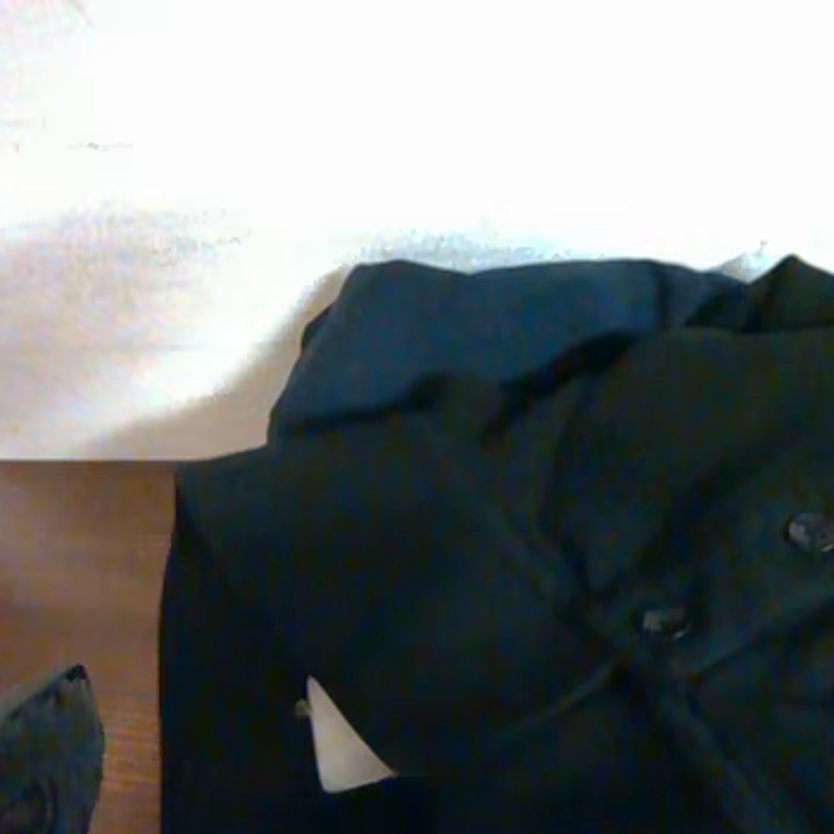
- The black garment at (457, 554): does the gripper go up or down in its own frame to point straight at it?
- Down
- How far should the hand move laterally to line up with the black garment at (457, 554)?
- Left: 0.005 m
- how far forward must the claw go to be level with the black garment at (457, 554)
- 0.107 m
